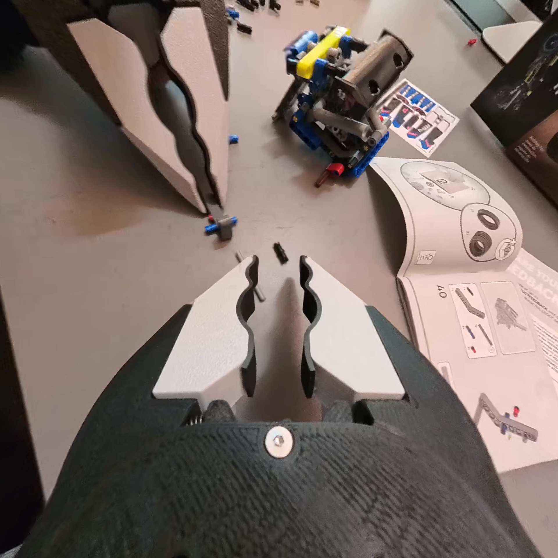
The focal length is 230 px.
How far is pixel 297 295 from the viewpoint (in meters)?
0.167

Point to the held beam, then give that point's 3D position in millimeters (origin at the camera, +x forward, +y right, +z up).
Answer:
(224, 225), at (159, -37, 36)

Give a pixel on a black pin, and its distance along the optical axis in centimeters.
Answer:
(280, 253), 17.2 centimeters

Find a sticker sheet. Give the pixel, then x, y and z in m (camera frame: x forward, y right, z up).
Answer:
(419, 117), at (0.252, 0.152, 0.174)

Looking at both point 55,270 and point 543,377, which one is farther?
point 543,377

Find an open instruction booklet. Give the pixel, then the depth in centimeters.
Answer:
(452, 271), 19.0 centimeters

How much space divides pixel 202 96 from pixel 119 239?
104 mm

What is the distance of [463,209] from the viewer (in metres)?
0.185

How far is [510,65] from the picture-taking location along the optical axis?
0.232 metres

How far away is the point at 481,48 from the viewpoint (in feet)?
1.059

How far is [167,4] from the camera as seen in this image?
4.71 inches

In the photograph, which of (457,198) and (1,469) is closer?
(1,469)

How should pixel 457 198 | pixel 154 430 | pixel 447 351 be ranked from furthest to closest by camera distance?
pixel 457 198, pixel 447 351, pixel 154 430

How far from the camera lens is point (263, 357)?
15.0 centimetres

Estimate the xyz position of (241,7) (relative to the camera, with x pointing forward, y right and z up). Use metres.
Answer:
(0.260, -0.041, 0.302)

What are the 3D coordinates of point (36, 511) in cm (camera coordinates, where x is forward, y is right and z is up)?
(11.4, -11.9, -11.4)

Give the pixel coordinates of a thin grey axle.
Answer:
(259, 293)

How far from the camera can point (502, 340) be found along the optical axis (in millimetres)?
176

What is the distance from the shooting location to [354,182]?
0.209 m

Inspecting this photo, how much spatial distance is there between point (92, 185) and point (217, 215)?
89mm

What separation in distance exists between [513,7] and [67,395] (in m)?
0.753

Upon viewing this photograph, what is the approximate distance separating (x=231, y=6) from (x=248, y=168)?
203mm

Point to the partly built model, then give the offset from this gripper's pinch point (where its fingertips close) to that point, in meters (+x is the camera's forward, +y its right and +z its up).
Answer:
[338, 99], offset (-0.002, 0.038, 0.101)
